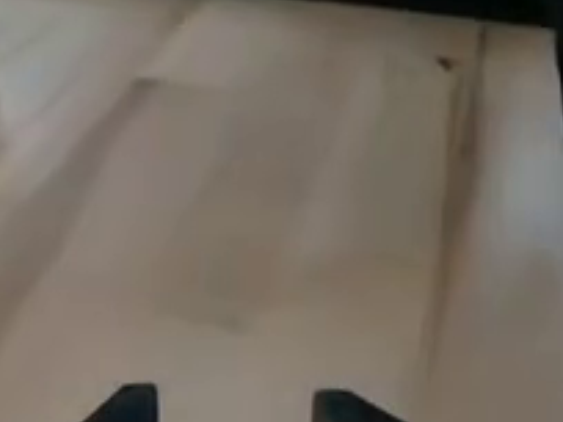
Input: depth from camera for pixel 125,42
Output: Approx. 42.6 centimetres.
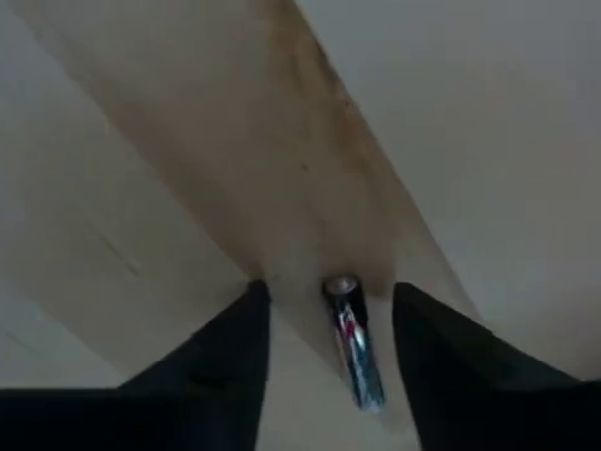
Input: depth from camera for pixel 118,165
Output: Approx. 8.6 centimetres.
